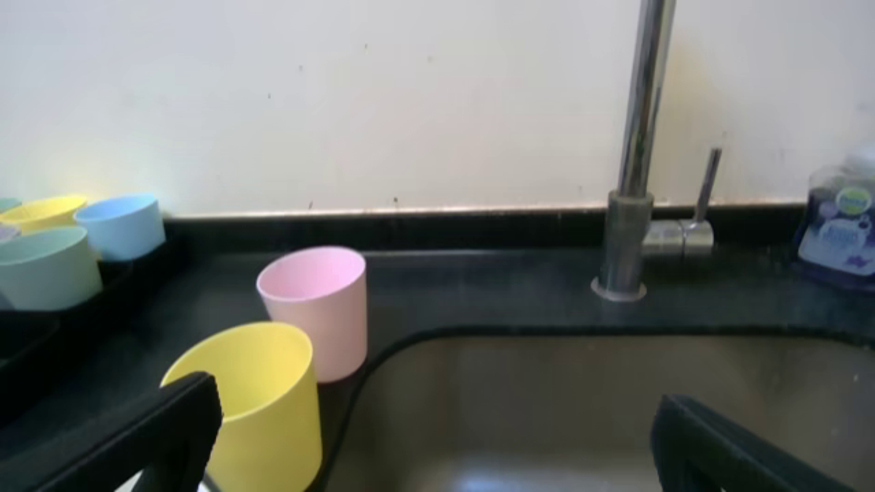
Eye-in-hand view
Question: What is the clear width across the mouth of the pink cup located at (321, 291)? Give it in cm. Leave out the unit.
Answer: 6.7

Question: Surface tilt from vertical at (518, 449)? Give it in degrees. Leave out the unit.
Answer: 8

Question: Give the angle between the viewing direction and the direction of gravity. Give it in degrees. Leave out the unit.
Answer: 63

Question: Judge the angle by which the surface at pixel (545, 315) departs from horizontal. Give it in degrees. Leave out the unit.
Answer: 0

